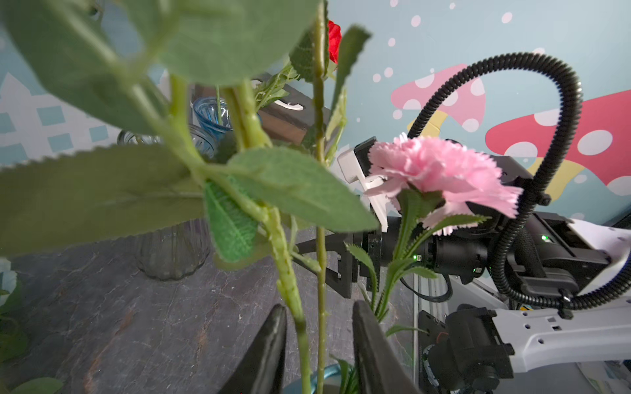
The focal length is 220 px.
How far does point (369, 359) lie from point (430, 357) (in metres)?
0.447

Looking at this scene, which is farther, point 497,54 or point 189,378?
point 497,54

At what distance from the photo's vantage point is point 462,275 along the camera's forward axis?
23.2cm

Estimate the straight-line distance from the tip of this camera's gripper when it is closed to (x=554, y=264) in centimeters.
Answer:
24.8

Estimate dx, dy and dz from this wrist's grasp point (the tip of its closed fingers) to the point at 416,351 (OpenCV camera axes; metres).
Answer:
(0.187, 0.236, 0.324)

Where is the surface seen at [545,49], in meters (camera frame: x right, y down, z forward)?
(0.409, -0.239, 0.396)

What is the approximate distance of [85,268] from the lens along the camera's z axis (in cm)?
32.0

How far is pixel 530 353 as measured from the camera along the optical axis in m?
0.295

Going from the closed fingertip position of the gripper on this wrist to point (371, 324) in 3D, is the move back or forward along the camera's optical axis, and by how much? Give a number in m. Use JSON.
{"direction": "back", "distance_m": 0.018}

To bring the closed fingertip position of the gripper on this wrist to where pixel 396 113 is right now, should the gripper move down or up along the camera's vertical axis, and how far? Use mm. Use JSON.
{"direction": "up", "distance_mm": 225}

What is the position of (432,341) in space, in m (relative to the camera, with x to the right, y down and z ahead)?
(0.218, 0.271, 0.422)

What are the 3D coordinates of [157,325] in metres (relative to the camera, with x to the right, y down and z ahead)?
(-0.223, 0.175, 0.304)

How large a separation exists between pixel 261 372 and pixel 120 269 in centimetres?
40.2

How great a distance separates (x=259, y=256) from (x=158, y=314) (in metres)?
0.347

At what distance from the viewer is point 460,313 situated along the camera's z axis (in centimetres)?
36.1

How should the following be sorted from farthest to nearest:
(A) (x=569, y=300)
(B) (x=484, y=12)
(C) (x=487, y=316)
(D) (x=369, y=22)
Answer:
(D) (x=369, y=22) > (B) (x=484, y=12) > (C) (x=487, y=316) > (A) (x=569, y=300)

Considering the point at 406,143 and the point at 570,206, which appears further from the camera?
the point at 570,206

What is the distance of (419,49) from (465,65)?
9.7cm

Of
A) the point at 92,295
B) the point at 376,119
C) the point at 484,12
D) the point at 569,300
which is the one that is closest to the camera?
the point at 569,300

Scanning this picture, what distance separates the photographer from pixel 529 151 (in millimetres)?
470

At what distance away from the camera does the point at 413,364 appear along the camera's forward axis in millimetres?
400

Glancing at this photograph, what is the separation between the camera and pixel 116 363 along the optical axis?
265 mm

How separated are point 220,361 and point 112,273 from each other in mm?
201

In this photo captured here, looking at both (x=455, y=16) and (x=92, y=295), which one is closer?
(x=92, y=295)

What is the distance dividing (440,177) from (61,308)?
1.470ft

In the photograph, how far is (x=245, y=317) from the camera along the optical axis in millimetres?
355

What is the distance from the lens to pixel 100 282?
0.315m
